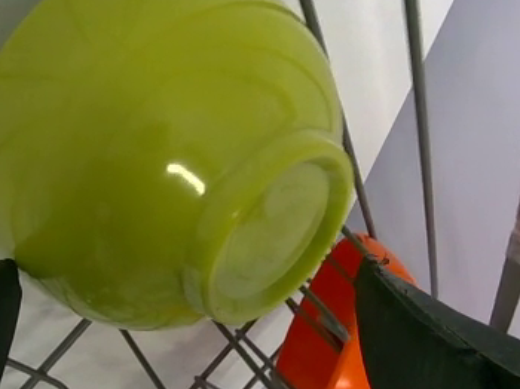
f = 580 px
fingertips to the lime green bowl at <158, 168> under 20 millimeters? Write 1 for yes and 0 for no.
0

